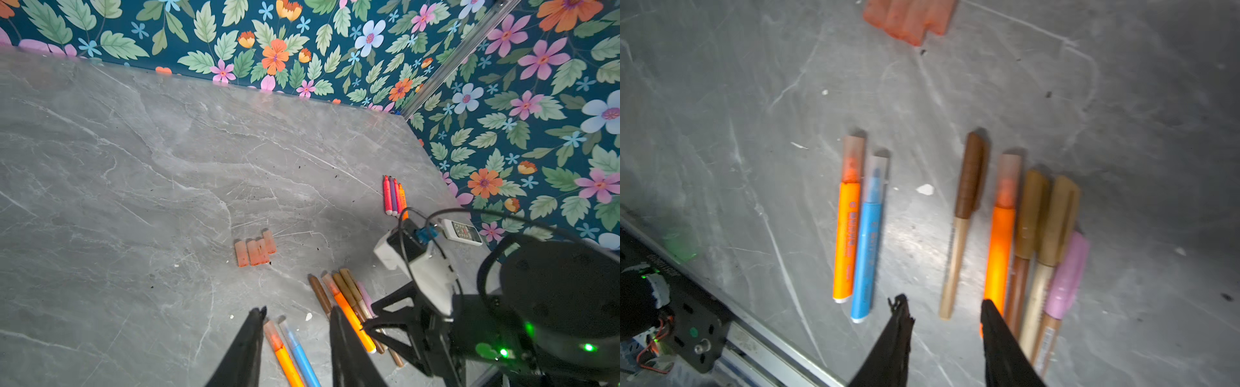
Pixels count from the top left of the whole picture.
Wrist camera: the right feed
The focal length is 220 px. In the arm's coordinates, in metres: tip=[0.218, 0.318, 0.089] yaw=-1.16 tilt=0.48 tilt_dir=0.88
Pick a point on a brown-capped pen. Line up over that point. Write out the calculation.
Brown-capped pen: at (961, 217)
Spot straight below the gripper: (962, 256)
Gap right in the image ≈ 0.000 m
Gap up in the image ≈ 0.028 m
Image right, in the arm's axes = (cos(yaw), sin(yaw)) = (cos(-1.16), sin(-1.16)) = (0.399, -0.917)
Image up, in the arm's axes = (-sin(yaw), cos(yaw)) = (0.917, 0.399)
Move = gap right * image right + gap up * image up = 0.000 * (0.399, -0.917) + 0.028 * (0.917, 0.399) = (0.026, 0.011) m
Goal = tip + move = (0.218, 0.318) + (0.026, 0.011) = (0.244, 0.329) m
Length of the move = sqrt(0.026^2 + 0.011^2) = 0.028 m
Lined up before the move (within 0.02 m)? 0.028 >= 0.02, so no
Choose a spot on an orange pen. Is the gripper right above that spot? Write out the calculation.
Orange pen: at (846, 241)
Spot straight below the gripper: (962, 256)
Gap right in the image ≈ -0.095 m
Gap up in the image ≈ 0.005 m
Image right, in the arm's axes = (cos(yaw), sin(yaw)) = (cos(-1.16), sin(-1.16)) = (0.399, -0.917)
Image up, in the arm's axes = (-sin(yaw), cos(yaw)) = (0.917, 0.399)
Move = gap right * image right + gap up * image up = -0.095 * (0.399, -0.917) + 0.005 * (0.917, 0.399) = (-0.033, 0.089) m
Goal = tip + move = (0.218, 0.318) + (-0.033, 0.089) = (0.185, 0.407) m
Length of the move = sqrt((-0.033)^2 + 0.089^2) = 0.095 m
Lined up (within 0.02 m)? 0.095 >= 0.02, so no
